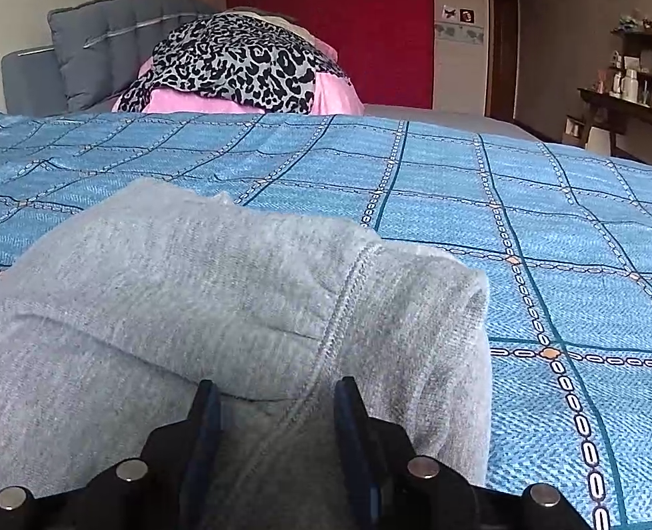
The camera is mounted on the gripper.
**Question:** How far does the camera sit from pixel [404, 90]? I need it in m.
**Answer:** 3.262

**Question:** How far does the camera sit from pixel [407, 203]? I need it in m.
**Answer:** 0.410

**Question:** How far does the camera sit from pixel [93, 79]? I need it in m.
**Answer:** 1.264

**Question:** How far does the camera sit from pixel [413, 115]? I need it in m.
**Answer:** 2.180

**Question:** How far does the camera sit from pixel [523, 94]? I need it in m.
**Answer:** 4.559

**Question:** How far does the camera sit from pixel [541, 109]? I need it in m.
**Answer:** 4.000

